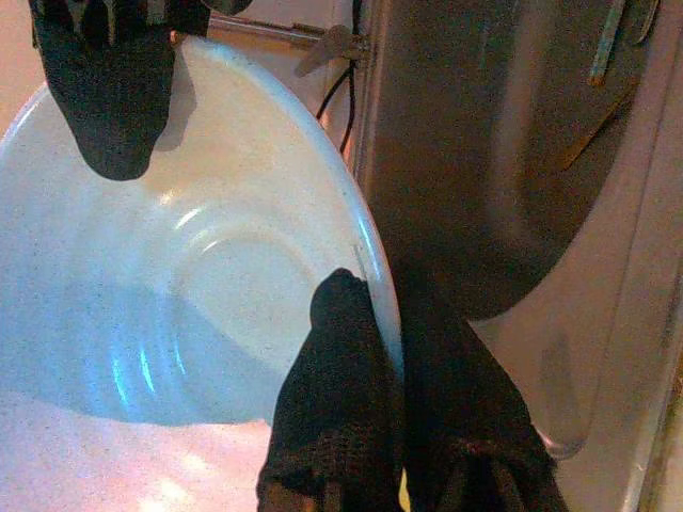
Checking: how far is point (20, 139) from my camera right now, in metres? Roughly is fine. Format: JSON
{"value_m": 0.13}
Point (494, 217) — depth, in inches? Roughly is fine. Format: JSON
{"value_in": 19}
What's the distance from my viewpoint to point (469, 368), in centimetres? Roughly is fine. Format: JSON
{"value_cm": 6}
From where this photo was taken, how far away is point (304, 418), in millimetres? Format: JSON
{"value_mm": 60}
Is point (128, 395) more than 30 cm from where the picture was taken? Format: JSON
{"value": false}
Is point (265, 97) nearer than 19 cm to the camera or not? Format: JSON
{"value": true}
